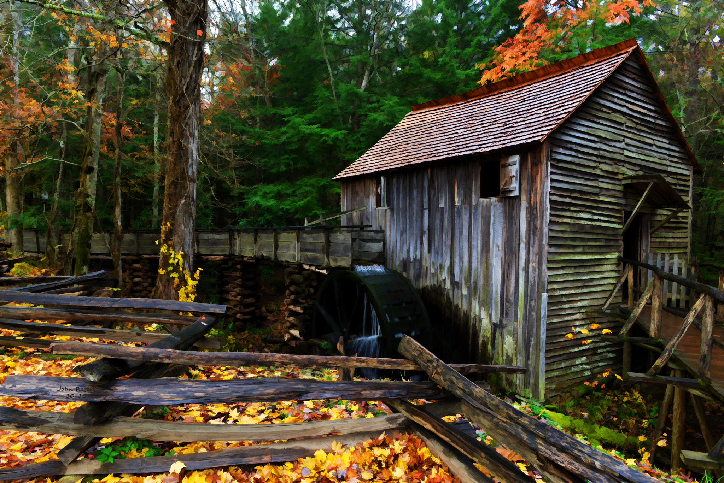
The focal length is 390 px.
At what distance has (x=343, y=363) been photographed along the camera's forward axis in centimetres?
339

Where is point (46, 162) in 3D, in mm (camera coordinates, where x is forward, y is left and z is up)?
(16172, 12962, 3242)

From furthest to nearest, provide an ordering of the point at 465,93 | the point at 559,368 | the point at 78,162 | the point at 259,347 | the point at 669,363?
the point at 78,162 → the point at 259,347 → the point at 465,93 → the point at 559,368 → the point at 669,363

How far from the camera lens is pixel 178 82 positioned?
24.0 ft

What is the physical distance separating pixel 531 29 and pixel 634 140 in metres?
9.20

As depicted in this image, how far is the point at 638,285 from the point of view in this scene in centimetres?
882

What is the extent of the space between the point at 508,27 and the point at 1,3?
1780 cm

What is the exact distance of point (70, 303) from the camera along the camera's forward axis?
442cm

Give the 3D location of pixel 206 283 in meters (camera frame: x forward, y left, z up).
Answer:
(17.62, 6.98, -1.89)

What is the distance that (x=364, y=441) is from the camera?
339 cm

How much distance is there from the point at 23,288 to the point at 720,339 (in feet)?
35.5

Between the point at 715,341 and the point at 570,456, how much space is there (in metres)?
4.52

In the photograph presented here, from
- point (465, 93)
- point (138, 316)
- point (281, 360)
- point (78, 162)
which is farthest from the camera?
point (78, 162)

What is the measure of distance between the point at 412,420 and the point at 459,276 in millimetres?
4980

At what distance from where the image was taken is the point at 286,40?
1778 centimetres

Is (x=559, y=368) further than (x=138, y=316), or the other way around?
(x=559, y=368)

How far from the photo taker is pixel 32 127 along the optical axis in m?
12.6

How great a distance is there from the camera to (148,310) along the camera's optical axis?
10.0 metres

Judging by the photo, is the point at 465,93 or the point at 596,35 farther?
the point at 596,35

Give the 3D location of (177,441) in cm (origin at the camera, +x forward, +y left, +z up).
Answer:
(315, 148, -160)

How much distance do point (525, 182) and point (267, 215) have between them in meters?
12.0

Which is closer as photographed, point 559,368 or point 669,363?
point 669,363

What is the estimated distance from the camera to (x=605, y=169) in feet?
25.6
